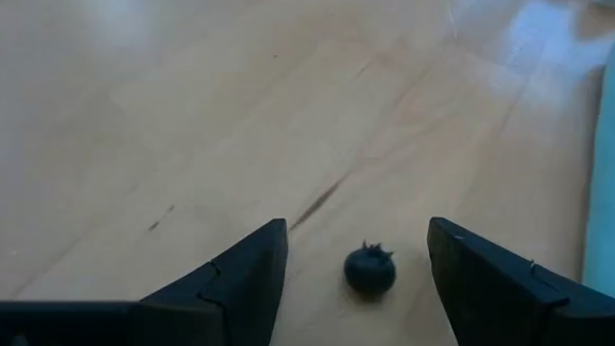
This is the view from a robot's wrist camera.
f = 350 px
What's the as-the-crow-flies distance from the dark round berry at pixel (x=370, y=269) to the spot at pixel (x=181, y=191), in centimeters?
Roughly 7.8cm
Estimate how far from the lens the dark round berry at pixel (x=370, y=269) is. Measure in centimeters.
Roughly 11.4cm
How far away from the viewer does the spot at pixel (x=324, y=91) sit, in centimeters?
Roughly 17.4cm
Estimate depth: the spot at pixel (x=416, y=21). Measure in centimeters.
Roughly 21.6cm
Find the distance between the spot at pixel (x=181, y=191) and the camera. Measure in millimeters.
Roughly 136mm
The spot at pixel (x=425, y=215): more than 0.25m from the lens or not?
No
